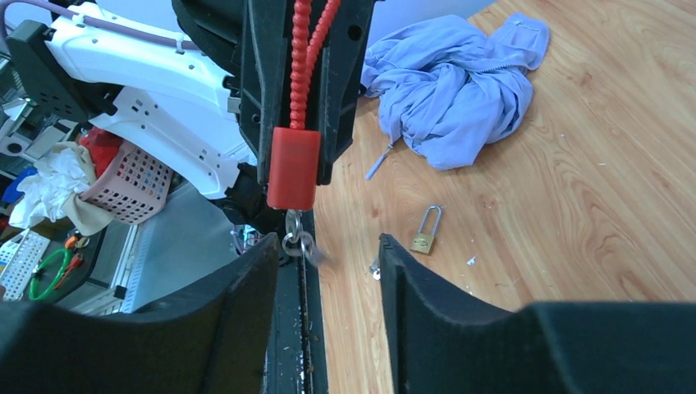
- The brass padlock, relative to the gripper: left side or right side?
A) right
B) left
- A
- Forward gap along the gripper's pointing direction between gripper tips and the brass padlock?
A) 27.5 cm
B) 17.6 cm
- B
